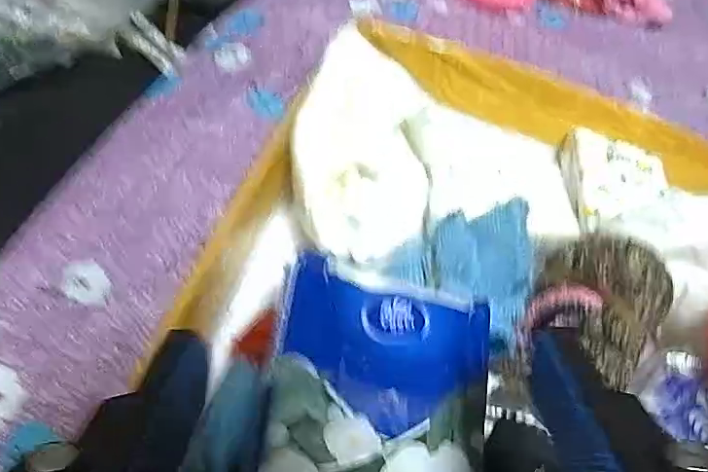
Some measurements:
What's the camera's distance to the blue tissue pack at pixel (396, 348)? 14.3 centimetres
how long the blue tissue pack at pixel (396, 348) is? 5.2 centimetres
